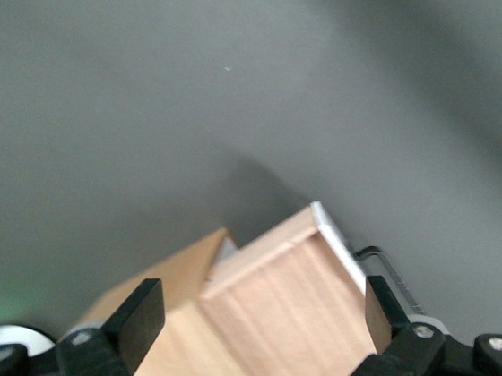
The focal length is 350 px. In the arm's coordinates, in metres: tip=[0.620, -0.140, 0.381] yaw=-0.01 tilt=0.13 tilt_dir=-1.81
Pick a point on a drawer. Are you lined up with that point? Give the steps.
Drawer: at (286, 294)
Where the gripper would land: (288, 154)
Offset right in the image ≈ -0.002 m
Offset up in the image ≈ -0.169 m
Image right, in the arm's axes = (cos(yaw), sin(yaw)) = (cos(-0.01), sin(-0.01)) = (1.000, -0.010)
Image up, in the arm's axes = (-sin(yaw), cos(yaw)) = (0.010, 1.000)
Move = offset right × image right + offset up × image up = -0.002 × (1.000, -0.010) + (-0.169) × (0.010, 1.000) = (-0.004, -0.169) m
Goal = tip + move = (0.620, -0.140) + (-0.004, -0.169) = (0.616, -0.309) m
Length of the move = √((-0.004)² + (-0.169)²) = 0.169 m
Lined up (within 0.02 m)? 0.169 ≥ 0.02, so no
